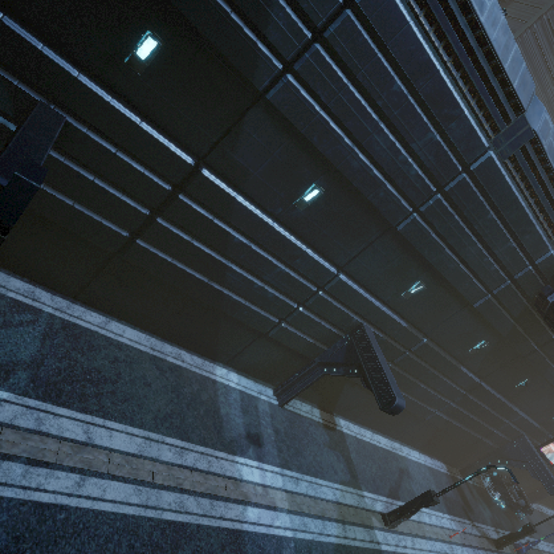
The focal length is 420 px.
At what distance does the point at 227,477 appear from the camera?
1313 cm

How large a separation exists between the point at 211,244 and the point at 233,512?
781cm

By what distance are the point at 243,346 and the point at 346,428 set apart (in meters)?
7.92

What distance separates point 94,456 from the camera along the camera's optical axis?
10.5 metres

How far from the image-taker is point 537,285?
16727 mm

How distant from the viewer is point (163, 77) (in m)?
9.74

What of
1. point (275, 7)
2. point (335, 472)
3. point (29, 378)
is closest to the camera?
point (275, 7)

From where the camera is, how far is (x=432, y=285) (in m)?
15.9

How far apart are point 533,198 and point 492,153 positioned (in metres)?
3.44

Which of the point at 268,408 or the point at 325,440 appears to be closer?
the point at 268,408

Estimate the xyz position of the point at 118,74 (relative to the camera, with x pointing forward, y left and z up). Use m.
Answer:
(9.57, 3.46, 4.46)

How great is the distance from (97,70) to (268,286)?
25.2 feet

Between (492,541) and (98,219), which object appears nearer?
(98,219)

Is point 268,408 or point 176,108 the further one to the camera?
point 268,408

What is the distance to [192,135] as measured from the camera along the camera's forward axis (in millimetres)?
10698

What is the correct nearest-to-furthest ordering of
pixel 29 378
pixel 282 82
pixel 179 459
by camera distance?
1. pixel 282 82
2. pixel 29 378
3. pixel 179 459

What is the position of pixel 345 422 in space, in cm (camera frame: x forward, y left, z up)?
(2079, -343, -716)

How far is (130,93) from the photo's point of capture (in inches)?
388

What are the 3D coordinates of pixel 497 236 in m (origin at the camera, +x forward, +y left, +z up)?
(14.53, -7.84, 1.43)

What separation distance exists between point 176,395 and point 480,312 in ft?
40.5

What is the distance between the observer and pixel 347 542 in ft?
49.7

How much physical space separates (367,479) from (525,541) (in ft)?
61.6

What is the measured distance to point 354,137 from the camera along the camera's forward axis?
11.2 meters
